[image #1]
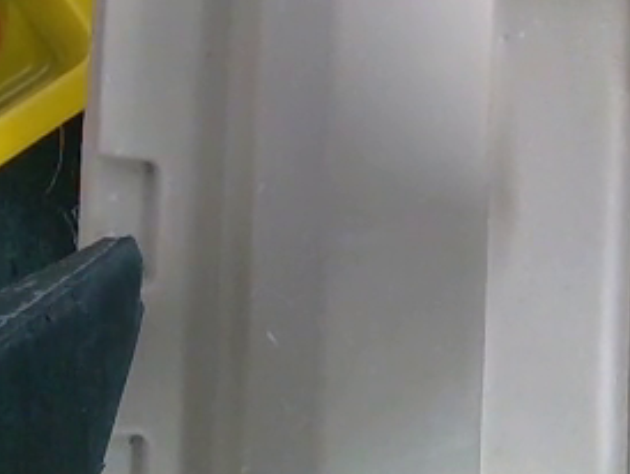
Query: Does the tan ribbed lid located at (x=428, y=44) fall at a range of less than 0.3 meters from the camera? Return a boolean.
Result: True
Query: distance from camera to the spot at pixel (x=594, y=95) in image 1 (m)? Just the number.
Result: 0.184
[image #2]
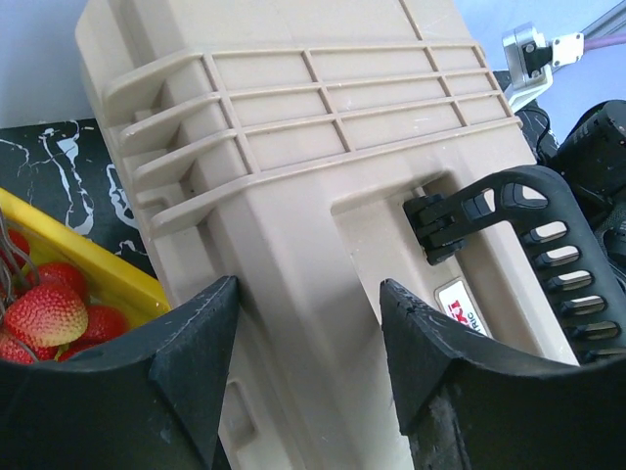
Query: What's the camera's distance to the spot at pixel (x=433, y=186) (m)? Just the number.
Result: 0.196
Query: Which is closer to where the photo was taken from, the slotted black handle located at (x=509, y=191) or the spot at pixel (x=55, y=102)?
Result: slotted black handle located at (x=509, y=191)
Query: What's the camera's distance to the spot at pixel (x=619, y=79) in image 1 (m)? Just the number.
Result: 0.186
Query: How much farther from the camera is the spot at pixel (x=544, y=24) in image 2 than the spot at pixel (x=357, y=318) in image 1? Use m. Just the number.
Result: 0.410
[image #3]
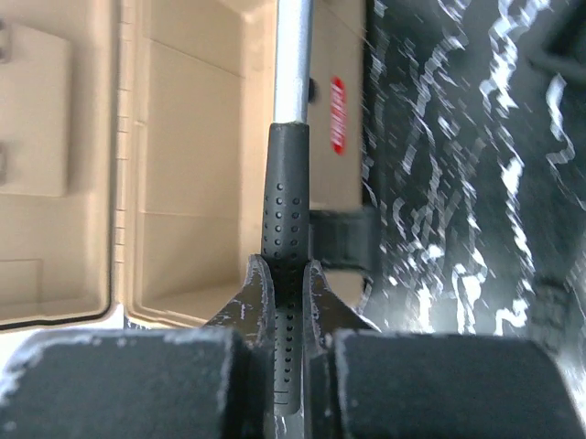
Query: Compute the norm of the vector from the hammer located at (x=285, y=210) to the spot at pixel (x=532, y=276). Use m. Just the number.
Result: 0.286
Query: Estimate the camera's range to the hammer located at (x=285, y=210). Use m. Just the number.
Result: 0.129
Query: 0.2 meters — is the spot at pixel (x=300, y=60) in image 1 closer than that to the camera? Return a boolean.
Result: True
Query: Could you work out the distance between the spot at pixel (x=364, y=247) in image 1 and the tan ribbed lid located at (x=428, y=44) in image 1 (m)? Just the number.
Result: 0.035
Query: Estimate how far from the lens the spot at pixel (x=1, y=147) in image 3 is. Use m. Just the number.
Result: 0.348
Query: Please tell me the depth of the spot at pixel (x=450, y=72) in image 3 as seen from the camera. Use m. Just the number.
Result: 0.359
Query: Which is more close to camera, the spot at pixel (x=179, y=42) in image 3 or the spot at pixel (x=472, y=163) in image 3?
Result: spot at pixel (x=472, y=163) in image 3
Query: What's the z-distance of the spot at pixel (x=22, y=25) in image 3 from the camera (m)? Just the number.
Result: 0.364
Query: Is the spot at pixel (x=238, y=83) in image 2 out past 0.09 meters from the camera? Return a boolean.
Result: True
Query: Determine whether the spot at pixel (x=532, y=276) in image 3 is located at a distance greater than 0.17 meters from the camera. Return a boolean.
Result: True
